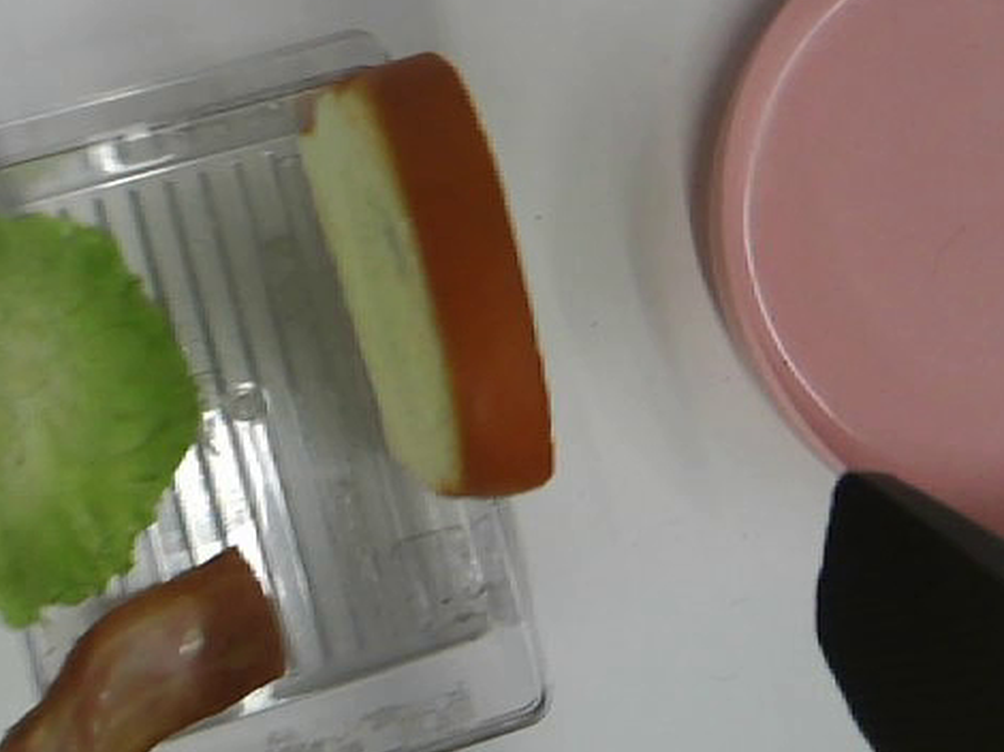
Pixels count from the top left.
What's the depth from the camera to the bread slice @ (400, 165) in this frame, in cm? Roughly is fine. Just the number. 21
